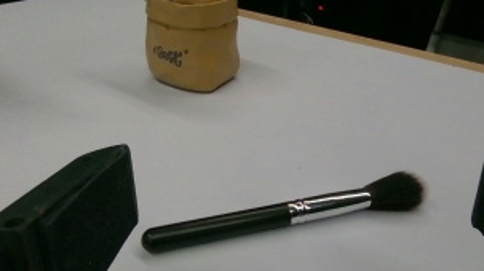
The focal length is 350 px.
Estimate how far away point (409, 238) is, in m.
0.18
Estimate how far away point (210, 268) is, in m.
0.16
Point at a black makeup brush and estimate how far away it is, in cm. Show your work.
Location: (393, 195)
Edges: (143, 235), (423, 187)
Size in pixels = √((423 - 143)² + (235 - 187)²) = 284 px
Real size ≈ 14.8 cm
Distance from the camera = focal length · real size / size in pixels = 350 · 14.8 / 284 = 18.2 cm
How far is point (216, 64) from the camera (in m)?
0.30
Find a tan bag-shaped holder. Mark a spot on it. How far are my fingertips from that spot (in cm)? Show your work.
Where the fingertips would meet: pixel (299, 163), depth ≈ 11.2 cm
Tan bag-shaped holder: pixel (192, 23), depth ≈ 27.1 cm
Forward = object depth - fingertip depth = 27.1 - 11.2 = 15.9 cm
Right of the fingertips ≈ -7.1 cm
Down from the fingertips ≈ -10.1 cm
Total distance = √(forward² + right² + down²) = √(15.9² + (-7.1)² + (-10.1)²) = 20.1 cm
